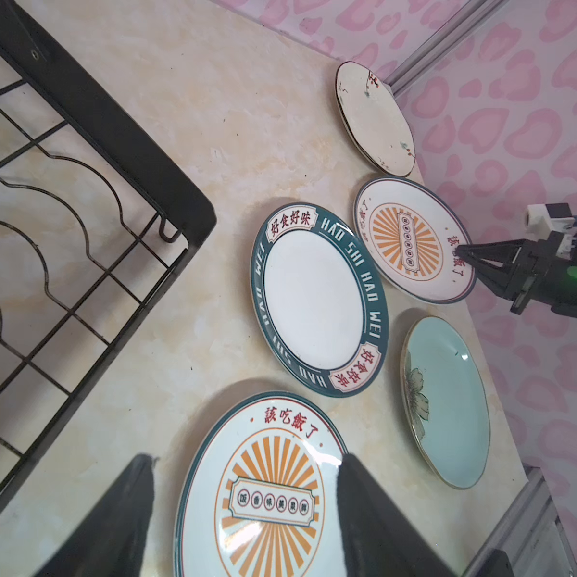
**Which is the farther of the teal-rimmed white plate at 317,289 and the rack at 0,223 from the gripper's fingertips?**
teal-rimmed white plate

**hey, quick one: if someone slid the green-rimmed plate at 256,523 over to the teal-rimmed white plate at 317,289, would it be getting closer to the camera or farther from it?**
farther

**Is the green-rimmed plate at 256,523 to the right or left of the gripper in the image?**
right

